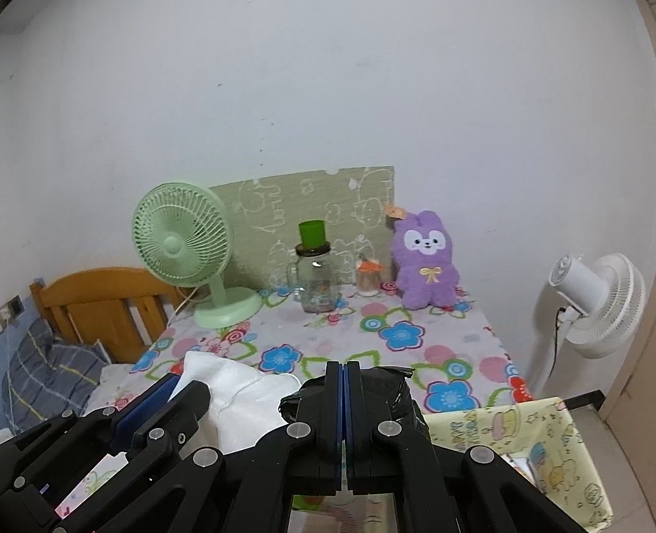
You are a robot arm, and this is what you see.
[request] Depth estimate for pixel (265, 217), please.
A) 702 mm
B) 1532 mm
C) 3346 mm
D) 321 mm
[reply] A
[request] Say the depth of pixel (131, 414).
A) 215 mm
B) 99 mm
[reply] B
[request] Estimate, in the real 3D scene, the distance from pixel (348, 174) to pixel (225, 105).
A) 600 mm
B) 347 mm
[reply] B
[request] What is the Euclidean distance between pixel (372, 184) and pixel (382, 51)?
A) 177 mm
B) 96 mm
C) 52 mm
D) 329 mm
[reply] D
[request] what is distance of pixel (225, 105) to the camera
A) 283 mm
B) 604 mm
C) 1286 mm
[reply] B
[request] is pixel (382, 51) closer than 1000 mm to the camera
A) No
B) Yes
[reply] B
